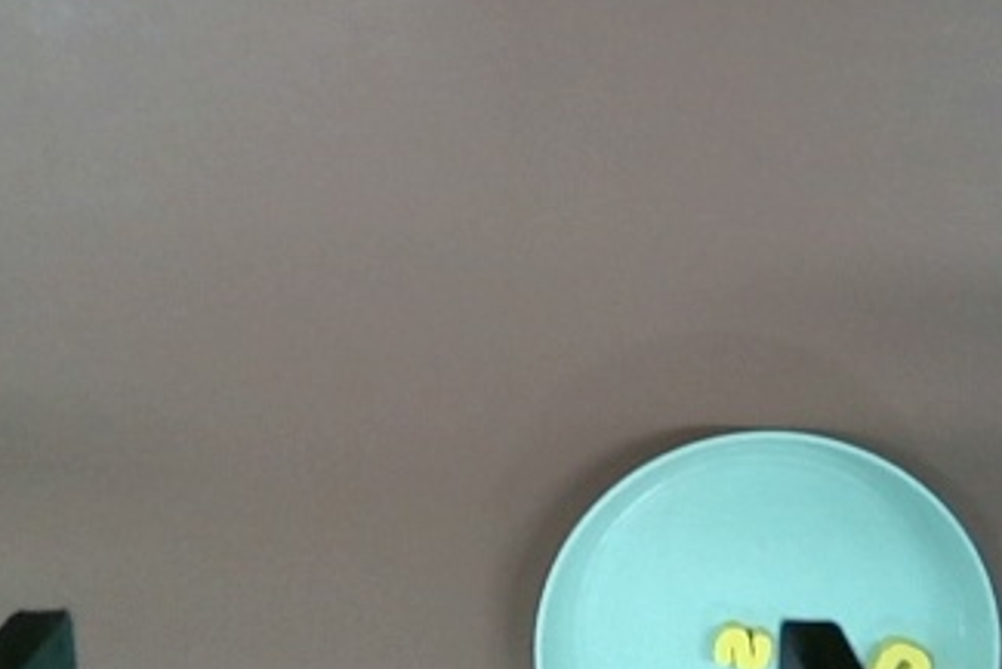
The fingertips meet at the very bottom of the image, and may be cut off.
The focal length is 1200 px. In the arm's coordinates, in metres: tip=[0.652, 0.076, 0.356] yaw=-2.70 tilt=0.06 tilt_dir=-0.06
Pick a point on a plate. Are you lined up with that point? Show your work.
Plate: at (750, 531)
Spot straight below the gripper: (530, 279)
Offset right in the image: about 0.095 m
Offset up in the image: about -0.112 m
Image right, in the arm's axes = (cos(yaw), sin(yaw)) = (cos(-2.70), sin(-2.70)) = (-0.904, -0.427)
Image up, in the arm's axes = (-sin(yaw), cos(yaw)) = (0.427, -0.904)
Move = offset right * image right + offset up * image up = 0.095 * (-0.904, -0.427) + (-0.112) * (0.427, -0.904) = (-0.134, 0.061) m
Goal = tip + move = (0.652, 0.076) + (-0.134, 0.061) = (0.518, 0.137) m
Distance to move = sqrt((-0.134)^2 + 0.061^2) = 0.147 m
Lined up (within 0.02 m)? 0.147 >= 0.02, so no
